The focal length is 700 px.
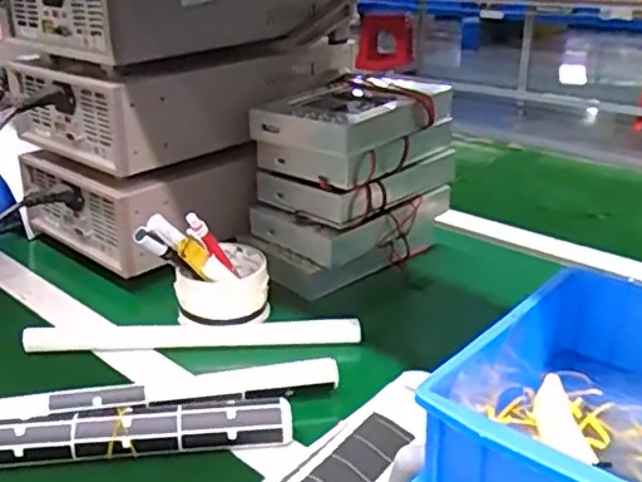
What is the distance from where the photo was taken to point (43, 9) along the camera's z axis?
0.661 metres

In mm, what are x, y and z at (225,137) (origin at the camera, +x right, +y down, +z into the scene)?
(-105, -113, 762)

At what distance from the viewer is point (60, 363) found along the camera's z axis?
0.603 metres

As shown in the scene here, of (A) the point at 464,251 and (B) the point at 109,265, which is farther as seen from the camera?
(A) the point at 464,251

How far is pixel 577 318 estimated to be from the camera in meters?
0.496

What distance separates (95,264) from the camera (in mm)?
750

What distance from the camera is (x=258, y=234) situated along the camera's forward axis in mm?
756

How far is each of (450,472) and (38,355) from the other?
389 mm

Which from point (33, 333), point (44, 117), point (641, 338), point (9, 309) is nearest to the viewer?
point (641, 338)

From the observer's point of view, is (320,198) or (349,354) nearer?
(349,354)

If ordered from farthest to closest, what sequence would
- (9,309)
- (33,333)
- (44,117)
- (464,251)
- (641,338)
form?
(464,251), (44,117), (9,309), (33,333), (641,338)

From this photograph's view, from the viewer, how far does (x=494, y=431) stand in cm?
33.0

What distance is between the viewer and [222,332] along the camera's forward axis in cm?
62.6

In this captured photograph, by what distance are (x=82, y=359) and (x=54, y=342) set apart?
1.12 inches

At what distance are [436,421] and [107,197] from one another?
1.471ft

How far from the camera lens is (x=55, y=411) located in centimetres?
50.5

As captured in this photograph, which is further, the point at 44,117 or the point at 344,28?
the point at 344,28

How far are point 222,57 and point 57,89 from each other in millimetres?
173

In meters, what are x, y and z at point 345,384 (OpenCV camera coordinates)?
(0.020, 0.124, 0.621)

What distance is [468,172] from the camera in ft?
3.598

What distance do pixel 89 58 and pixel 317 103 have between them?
0.851 feet

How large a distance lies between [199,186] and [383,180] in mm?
192

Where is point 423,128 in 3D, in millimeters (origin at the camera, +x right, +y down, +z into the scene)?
(106, -118, 747)
